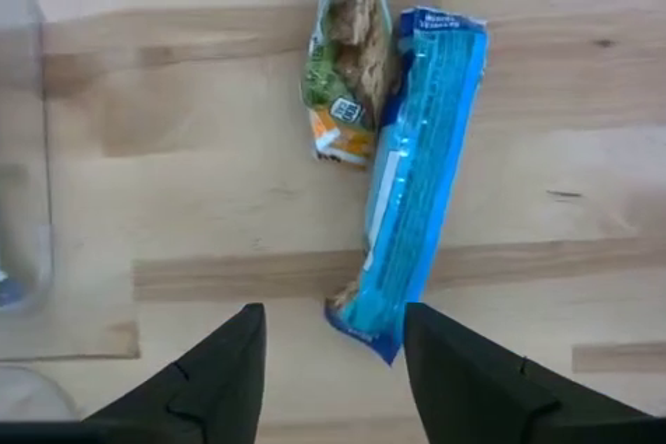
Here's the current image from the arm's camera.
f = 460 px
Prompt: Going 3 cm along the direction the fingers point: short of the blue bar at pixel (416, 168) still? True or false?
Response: True

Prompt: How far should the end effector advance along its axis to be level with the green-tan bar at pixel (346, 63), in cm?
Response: 7.7 cm along the approach axis.

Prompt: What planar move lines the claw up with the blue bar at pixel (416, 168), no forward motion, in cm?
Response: 2.9 cm to the right and 2.7 cm up to line up with the blue bar at pixel (416, 168).

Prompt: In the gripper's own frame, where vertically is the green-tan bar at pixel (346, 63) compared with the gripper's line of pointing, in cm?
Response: Just 6.2 cm up.

